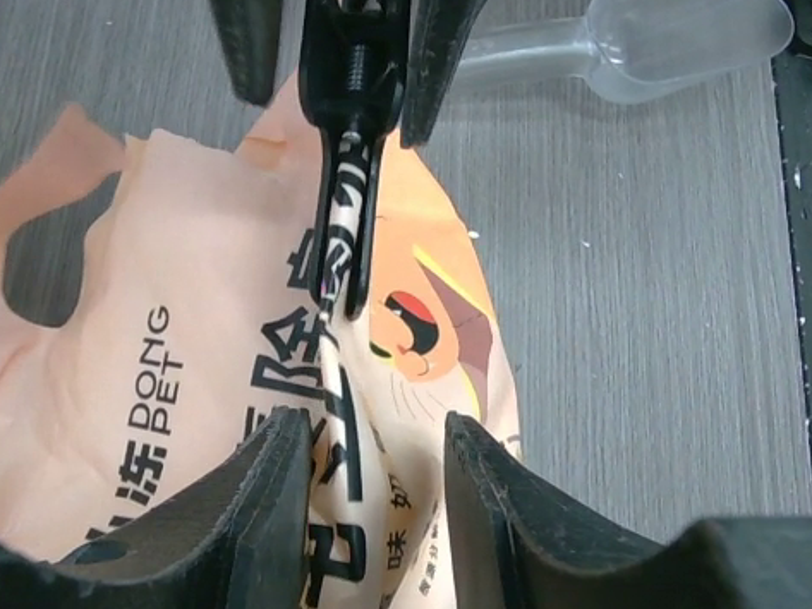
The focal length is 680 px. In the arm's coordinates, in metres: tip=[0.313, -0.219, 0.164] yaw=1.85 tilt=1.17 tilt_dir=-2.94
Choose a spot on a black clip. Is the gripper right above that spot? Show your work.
Black clip: pixel (352, 59)
Going straight down, the gripper lands at: (375, 427)
Error right in the image ≈ -0.010 m
Error up in the image ≈ 0.074 m
Image right, in the arm's axes = (cos(yaw), sin(yaw)) = (cos(1.85), sin(1.85)) = (-0.276, 0.961)
Image up, in the arm's axes = (-sin(yaw), cos(yaw)) = (-0.961, -0.276)
Move = error right × image right + error up × image up = -0.010 × (-0.276, 0.961) + 0.074 × (-0.961, -0.276) = (-0.068, -0.030) m
Goal = tip + move = (0.313, -0.219) + (-0.068, -0.030) = (0.245, -0.249) m
Distance to move = √((-0.068)² + (-0.030)²) = 0.074 m
Lined up (within 0.02 m)? 0.074 ≥ 0.02, so no
